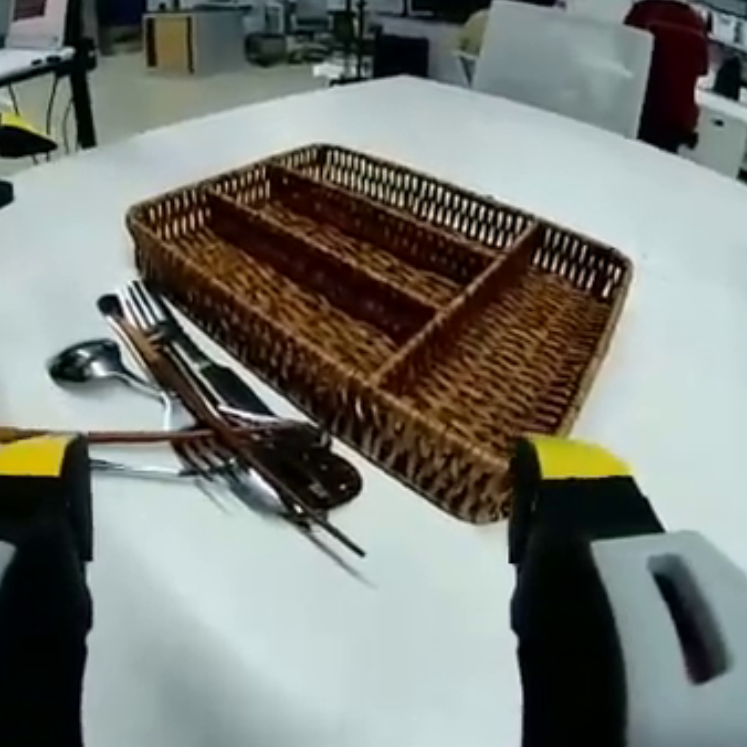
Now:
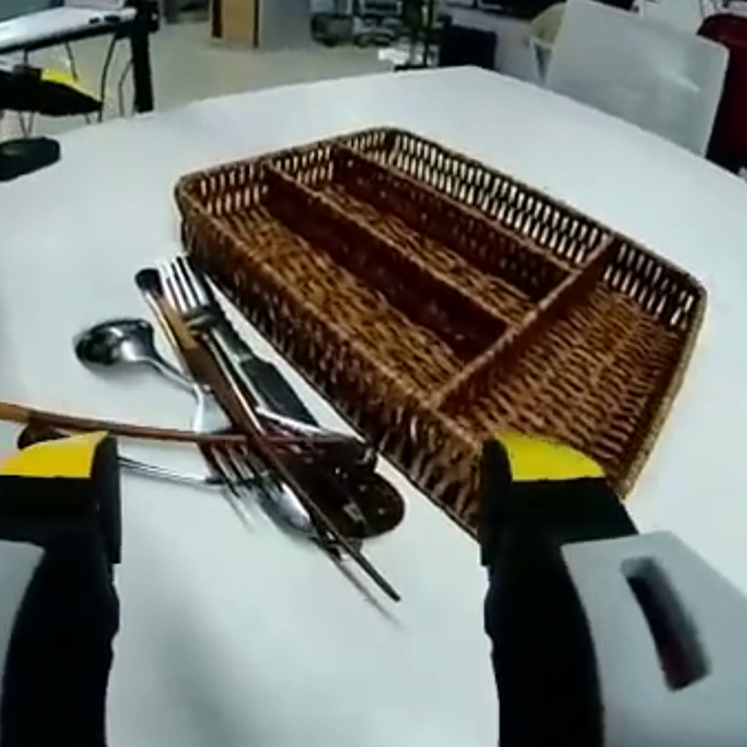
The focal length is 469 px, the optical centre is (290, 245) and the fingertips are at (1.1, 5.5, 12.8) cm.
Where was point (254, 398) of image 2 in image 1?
[215, 398]
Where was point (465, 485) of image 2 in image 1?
[412, 453]
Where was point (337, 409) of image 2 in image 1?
[290, 400]
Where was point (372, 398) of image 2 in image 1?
[319, 386]
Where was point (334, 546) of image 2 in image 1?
[303, 519]
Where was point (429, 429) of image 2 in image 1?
[372, 407]
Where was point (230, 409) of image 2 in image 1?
[195, 409]
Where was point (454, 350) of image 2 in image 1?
[392, 338]
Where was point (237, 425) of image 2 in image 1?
[202, 422]
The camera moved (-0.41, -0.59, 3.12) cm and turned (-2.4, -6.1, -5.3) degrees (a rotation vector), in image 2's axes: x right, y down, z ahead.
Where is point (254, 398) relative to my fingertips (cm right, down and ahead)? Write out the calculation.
In image 1: (215, 398)
Lens distortion: small
With the camera's turn undone = (215, 398) rotated by (2.4, 6.1, 5.3) degrees = (254, 370)
Parallax in y = 370 - 398 = -28 px
Pixels from centre = 370 - 245 = 125 px
Depth = (focal length * move down - pixels from centre * move ahead) / parallax = (469 * (-0.59) - 125 * 3.12) / (-28) = (-276.71 - 390) / (-28) = -666.71 / (-28) = 23.8 cm
Right of the camera ≈ -1.9 cm
Down from the camera ≈ 8.1 cm
From the fingertips = (right, down, depth) - fingertips = (-1.9, 8.1, 23.8) - (1.1, 5.5, 12.8) = (-3.0, 2.6, 11.0) cm
Between the fingers? no
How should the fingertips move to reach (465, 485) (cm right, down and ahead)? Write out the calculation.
In image 1: (412, 453)
Lens distortion: too large to triangulate
Depth by eye ≈ 17.3 cm
Right of the camera ≈ 7.6 cm
Down from the camera ≈ 10.3 cm
From the fingertips = (right, down, depth) - fingertips = (7.6, 10.3, 17.3) - (1.1, 5.5, 12.8) = (6.5, 4.8, 4.5) cm
Between the fingers? no
